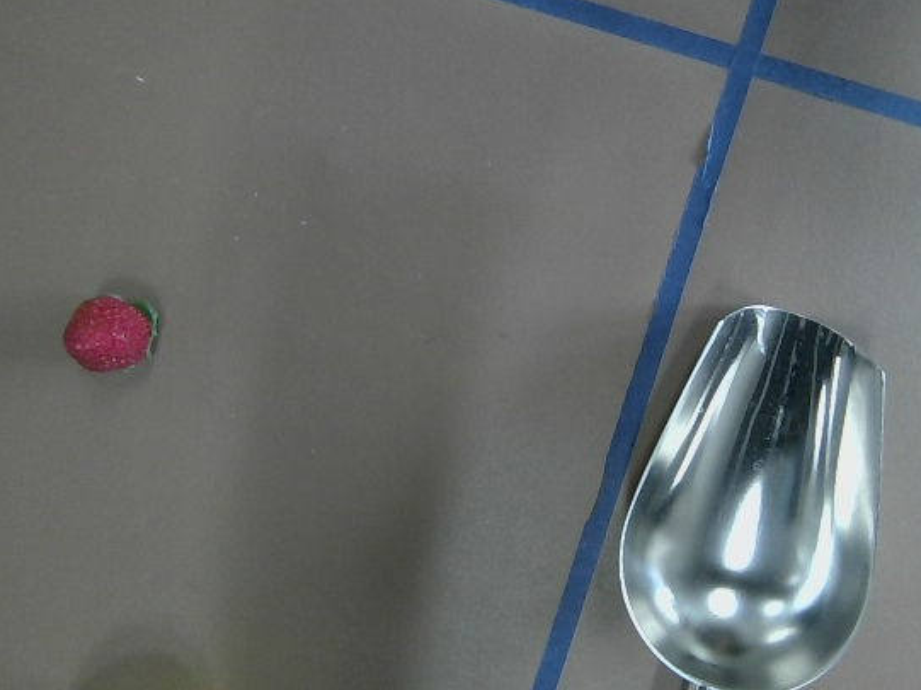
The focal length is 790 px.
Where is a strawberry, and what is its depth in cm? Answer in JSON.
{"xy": [111, 331], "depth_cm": 31.7}
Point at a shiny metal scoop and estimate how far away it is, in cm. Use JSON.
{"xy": [751, 527], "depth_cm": 32.0}
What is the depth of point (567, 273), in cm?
33.5
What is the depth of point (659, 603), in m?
0.317
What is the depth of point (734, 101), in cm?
33.0
